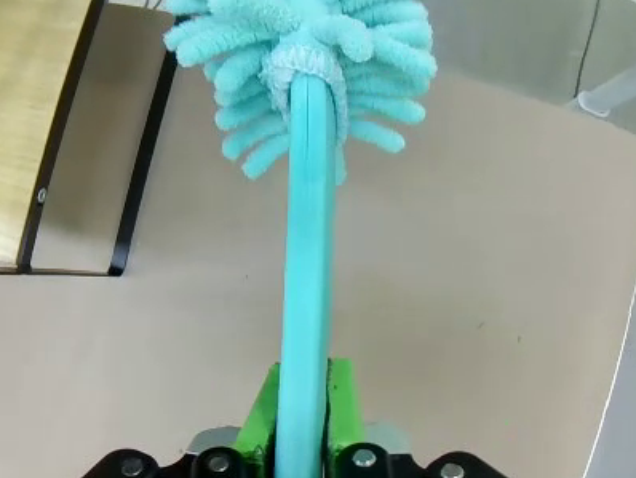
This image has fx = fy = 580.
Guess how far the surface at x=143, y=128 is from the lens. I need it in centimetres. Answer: 41.0 cm
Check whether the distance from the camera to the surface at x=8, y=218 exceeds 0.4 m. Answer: No
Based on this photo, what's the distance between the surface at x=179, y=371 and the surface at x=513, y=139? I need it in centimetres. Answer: 30.5 cm
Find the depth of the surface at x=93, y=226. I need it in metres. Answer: 0.406 m
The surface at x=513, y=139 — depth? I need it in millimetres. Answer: 425 mm
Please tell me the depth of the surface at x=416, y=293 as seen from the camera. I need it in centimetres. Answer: 41.6 cm
